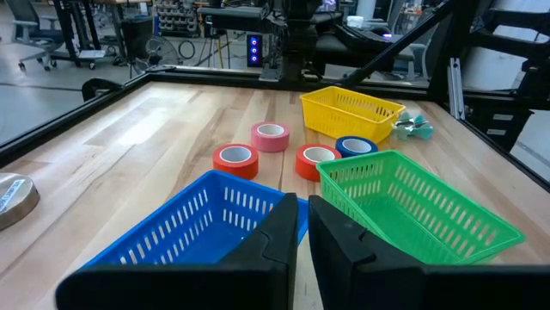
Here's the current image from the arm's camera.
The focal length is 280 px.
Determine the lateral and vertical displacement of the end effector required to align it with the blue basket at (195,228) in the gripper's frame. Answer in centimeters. 9.0 cm left, 10.0 cm down
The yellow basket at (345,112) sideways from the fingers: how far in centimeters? 10.2 cm right
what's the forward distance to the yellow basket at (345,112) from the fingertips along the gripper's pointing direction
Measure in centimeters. 36.9 cm
